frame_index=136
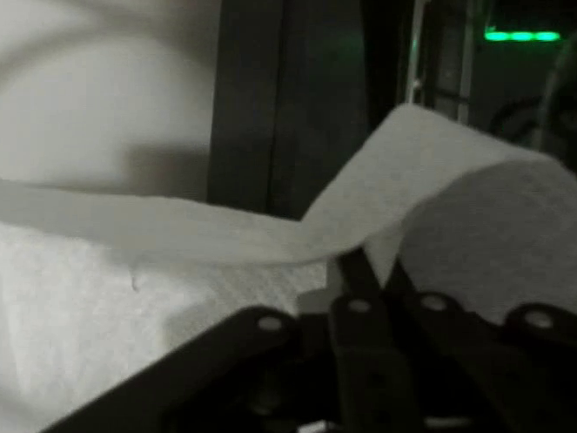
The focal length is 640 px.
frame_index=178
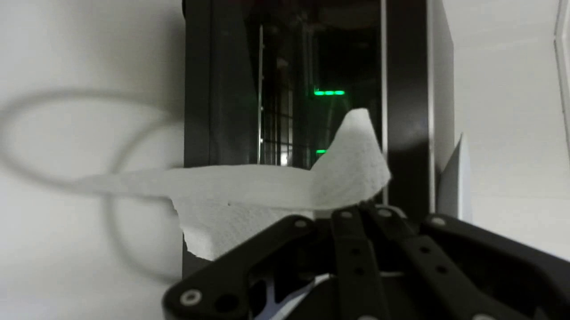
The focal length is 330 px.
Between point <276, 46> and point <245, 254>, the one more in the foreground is point <245, 254>.
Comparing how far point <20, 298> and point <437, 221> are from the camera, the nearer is point <437, 221>.
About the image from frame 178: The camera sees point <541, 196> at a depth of 819 mm.
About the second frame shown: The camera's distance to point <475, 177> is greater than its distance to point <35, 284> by 705 mm.
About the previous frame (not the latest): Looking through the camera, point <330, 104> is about 207 mm away.
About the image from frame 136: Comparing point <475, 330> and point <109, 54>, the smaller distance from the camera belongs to point <475, 330>.
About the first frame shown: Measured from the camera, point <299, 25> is 210 mm away.
